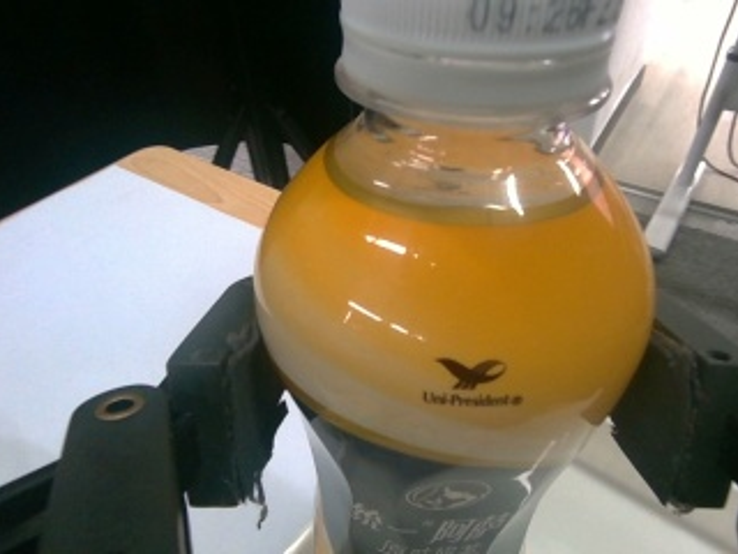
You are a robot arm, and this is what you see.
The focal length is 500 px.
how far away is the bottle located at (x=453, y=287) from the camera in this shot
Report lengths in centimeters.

6.0

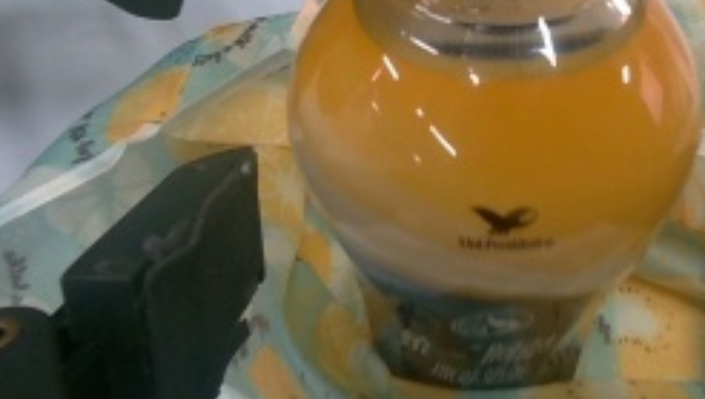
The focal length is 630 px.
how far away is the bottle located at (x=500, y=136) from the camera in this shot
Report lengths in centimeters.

7.0

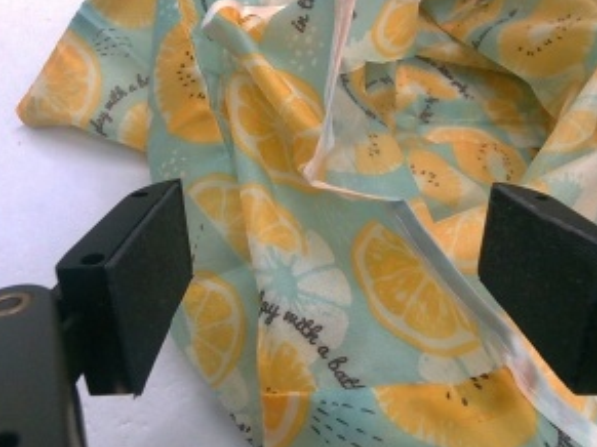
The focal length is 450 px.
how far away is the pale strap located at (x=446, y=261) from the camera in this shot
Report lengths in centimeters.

11.3

